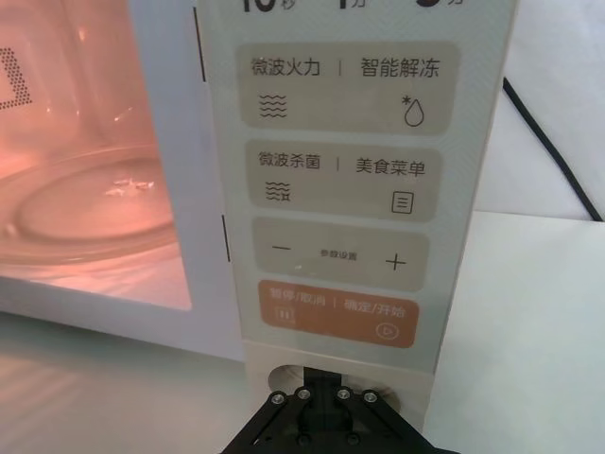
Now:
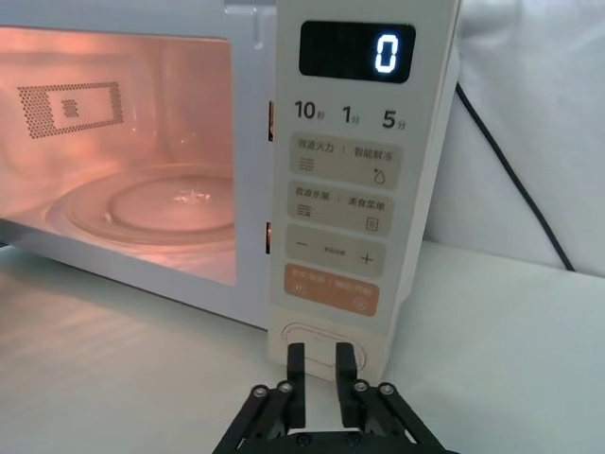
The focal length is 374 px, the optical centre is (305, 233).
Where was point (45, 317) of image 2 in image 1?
out of view
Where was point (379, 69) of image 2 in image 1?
out of view
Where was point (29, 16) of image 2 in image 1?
out of view
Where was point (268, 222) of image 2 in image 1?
[223, 215]
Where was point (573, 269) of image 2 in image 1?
[600, 219]
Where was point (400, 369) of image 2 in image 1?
[434, 390]
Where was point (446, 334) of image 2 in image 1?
[480, 327]
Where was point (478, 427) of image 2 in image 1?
out of view
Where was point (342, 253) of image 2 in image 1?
[352, 257]
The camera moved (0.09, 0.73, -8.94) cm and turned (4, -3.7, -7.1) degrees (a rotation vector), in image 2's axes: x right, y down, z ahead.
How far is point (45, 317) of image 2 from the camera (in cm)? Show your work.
Match in image 1: out of view, so can't triangulate
Estimated depth ~ 32.0 cm
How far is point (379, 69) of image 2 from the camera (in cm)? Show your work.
Match in image 1: out of view, so can't triangulate
Estimated depth ~ 16.8 cm
